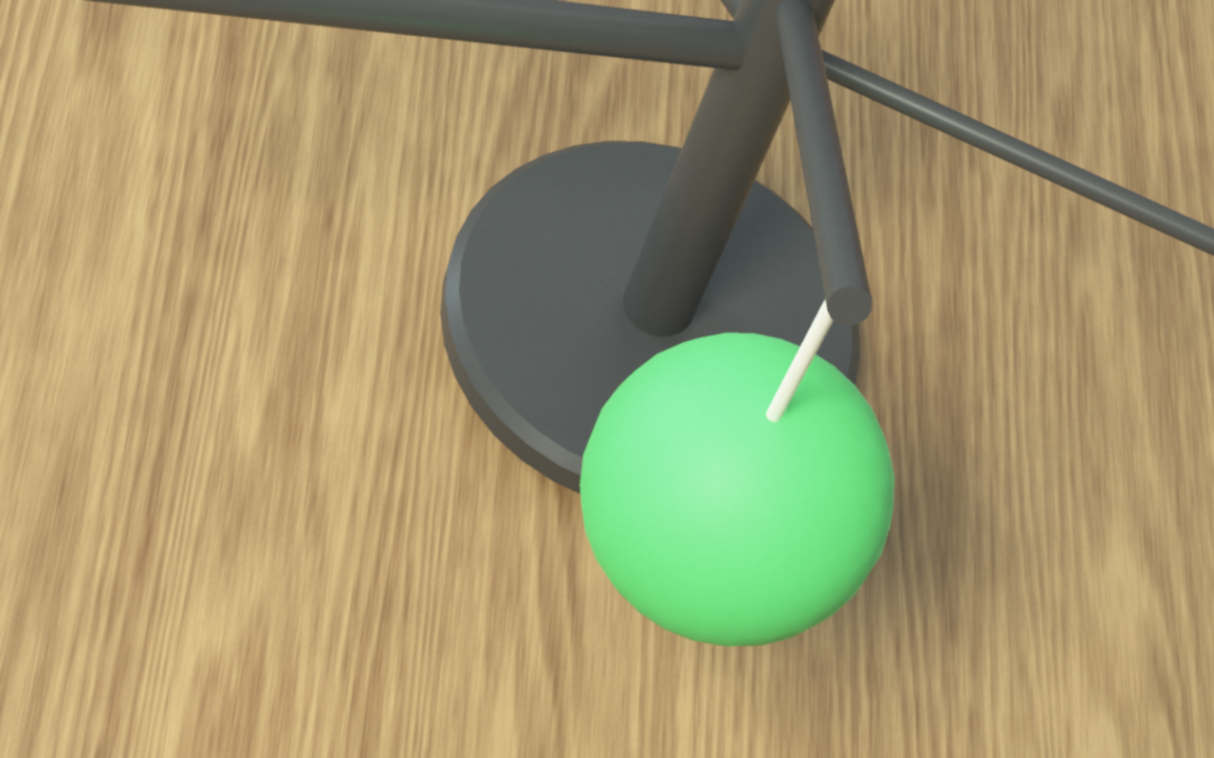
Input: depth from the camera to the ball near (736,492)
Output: Around 48.2 cm
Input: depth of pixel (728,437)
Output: Around 48.4 cm
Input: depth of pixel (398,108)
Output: Around 68.8 cm
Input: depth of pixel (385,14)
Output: Around 52.1 cm
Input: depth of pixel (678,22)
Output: Around 55.3 cm
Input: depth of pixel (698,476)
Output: Around 48.4 cm
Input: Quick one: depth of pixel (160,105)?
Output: Around 67.2 cm
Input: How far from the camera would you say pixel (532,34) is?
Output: Around 53.7 cm
